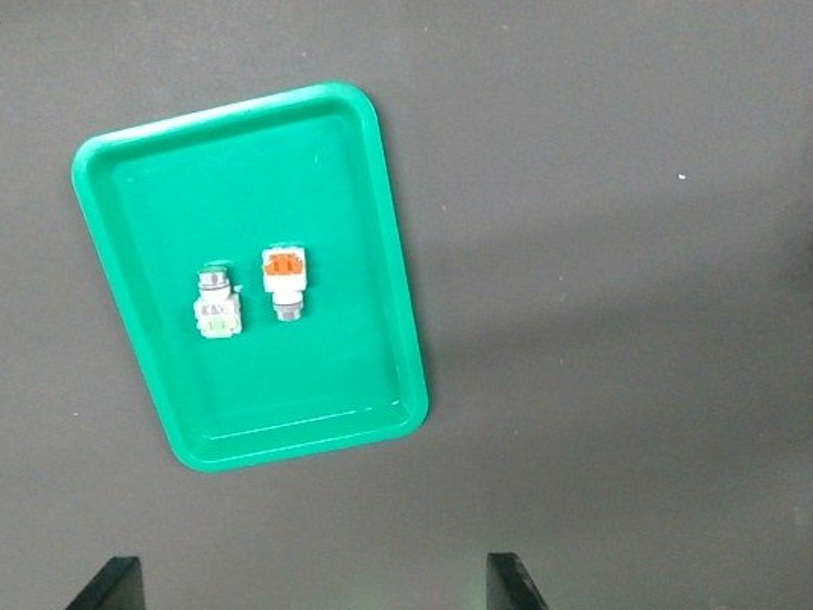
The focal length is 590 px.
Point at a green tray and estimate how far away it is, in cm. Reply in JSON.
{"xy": [216, 186], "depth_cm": 52.5}
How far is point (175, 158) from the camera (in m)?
0.517
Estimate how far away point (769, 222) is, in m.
0.541
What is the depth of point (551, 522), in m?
0.668
